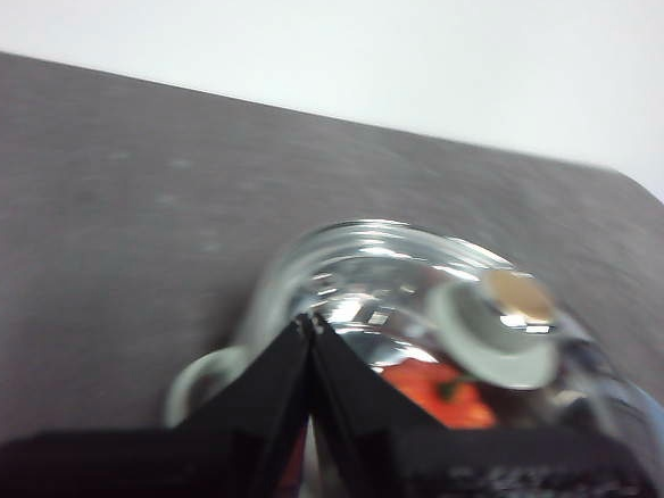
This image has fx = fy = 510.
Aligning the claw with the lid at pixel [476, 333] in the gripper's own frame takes 8.2 cm right and 6.6 cm down.
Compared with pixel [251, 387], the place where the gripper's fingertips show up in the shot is higher.
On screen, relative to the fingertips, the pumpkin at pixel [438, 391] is lower.
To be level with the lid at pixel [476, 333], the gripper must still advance 10.4 cm.
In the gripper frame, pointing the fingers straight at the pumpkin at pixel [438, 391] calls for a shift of 7.8 cm right and 13.1 cm down.
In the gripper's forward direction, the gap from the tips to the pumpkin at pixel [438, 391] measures 14.2 cm.
